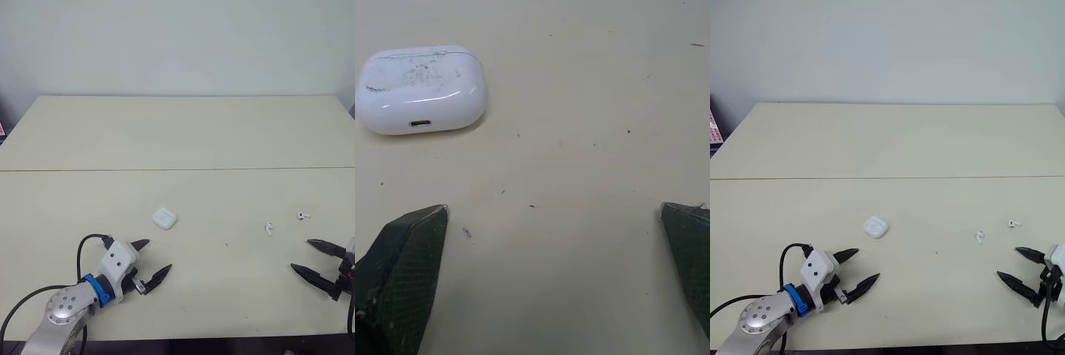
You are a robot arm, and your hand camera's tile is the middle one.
<question>Would you say the case located at 421,88 is wider than 8 cm? Return a boolean.</question>
<answer>false</answer>
<question>How far into the scene is the case located at 421,88, counting from the camera, in centimeters? Just the number.</question>
<answer>11.1</answer>
